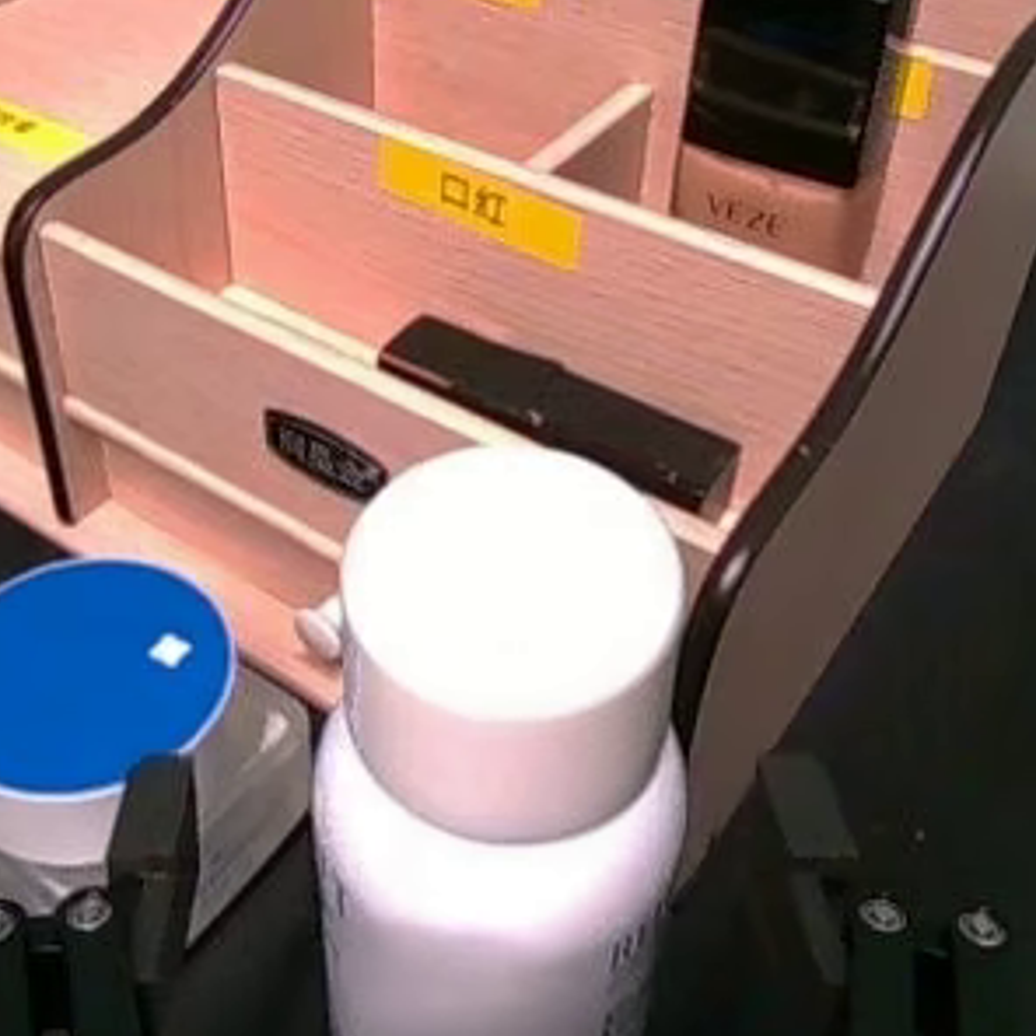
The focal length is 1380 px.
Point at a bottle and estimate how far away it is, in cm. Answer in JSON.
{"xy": [502, 761], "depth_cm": 13.2}
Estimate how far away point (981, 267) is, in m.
0.282
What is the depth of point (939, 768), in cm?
28.8
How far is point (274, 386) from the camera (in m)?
0.263
